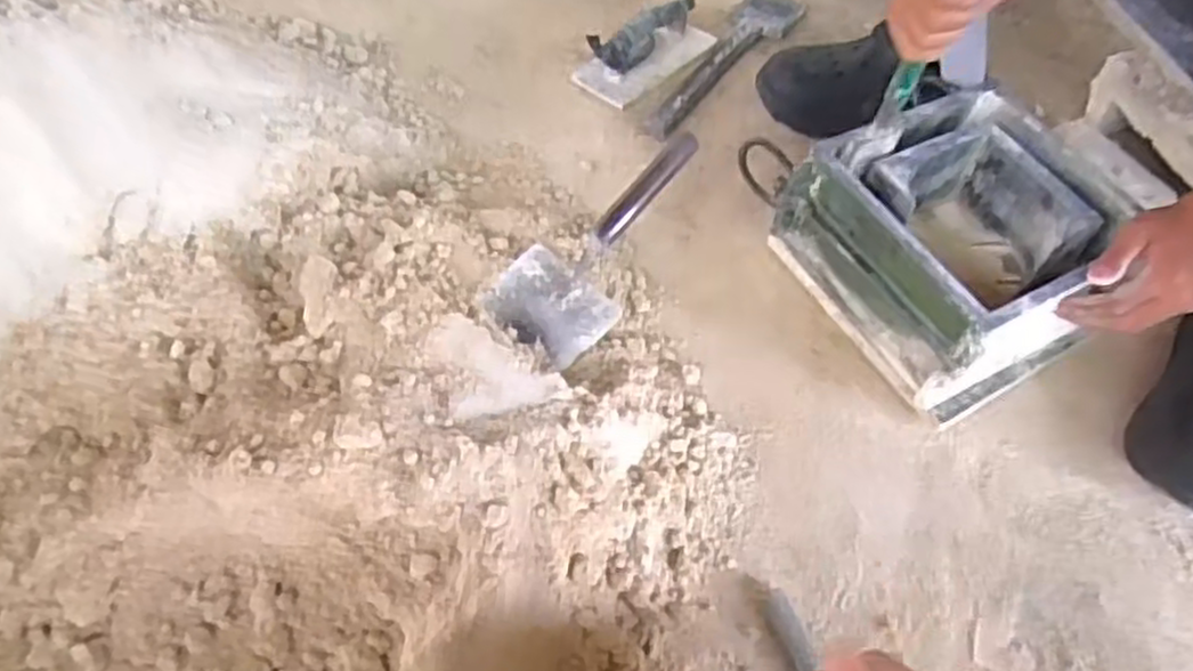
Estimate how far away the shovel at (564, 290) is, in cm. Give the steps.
Endpoints: (501, 328), (695, 135)
Real size ≈ 24.7 cm
Apparent size = √((695 - 501)² + (328 - 135)²) = 274 px
Focal length ≈ 850 px
Distance from the camera = focal length × real size / apparent size = 850 × 24.7 / 274 = 76.6 cm
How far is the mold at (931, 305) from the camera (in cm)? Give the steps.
Endpoints: (817, 141), (1026, 379)
Real size ≈ 29.6 cm
Apparent size = √((1026 - 817)² + (379 - 141)²) = 317 px
Distance from the camera = focal length × real size / apparent size = 850 × 29.6 / 317 = 79.4 cm
